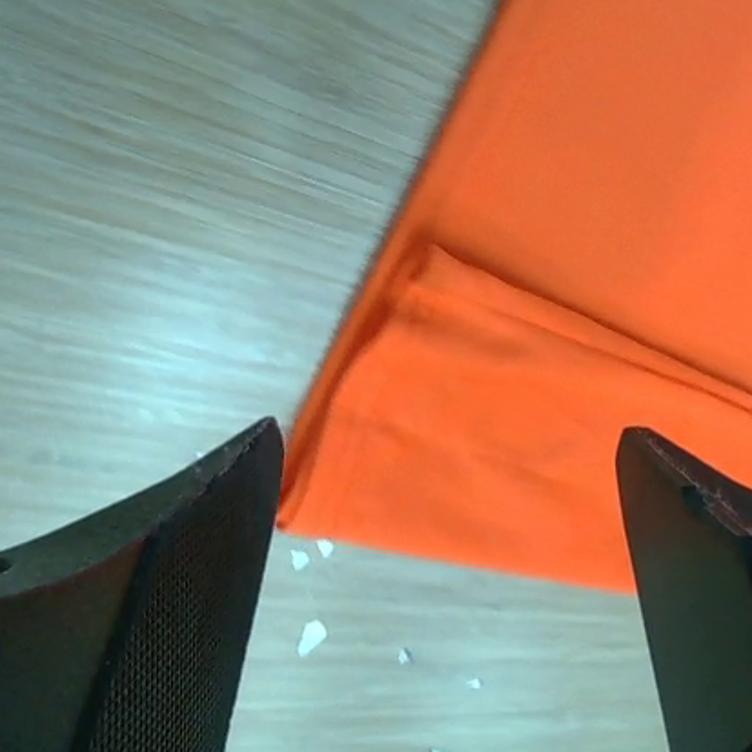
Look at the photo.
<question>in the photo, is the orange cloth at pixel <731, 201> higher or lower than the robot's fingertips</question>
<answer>higher</answer>
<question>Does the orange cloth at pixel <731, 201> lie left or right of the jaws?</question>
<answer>right</answer>
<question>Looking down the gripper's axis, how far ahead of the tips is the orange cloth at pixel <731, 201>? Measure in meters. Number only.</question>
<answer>0.142</answer>
